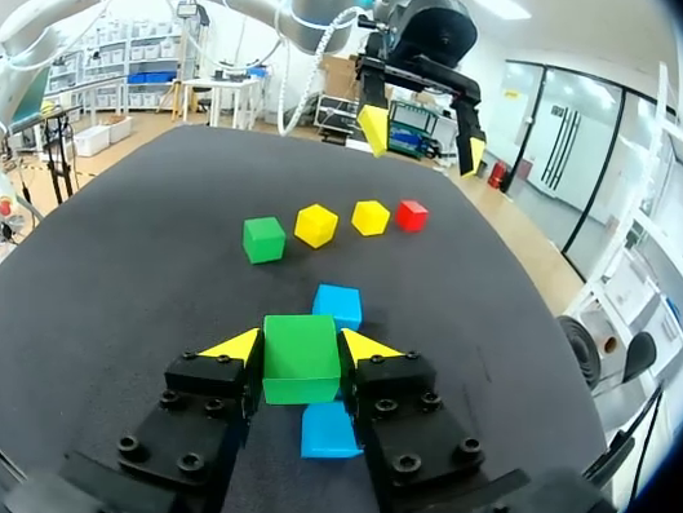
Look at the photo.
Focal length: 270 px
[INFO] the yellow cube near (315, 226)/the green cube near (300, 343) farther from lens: yellow cube
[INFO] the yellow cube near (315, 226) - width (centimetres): 4
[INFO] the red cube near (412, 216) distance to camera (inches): 13
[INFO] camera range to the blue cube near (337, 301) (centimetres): 19
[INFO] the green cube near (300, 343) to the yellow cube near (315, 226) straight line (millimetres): 184
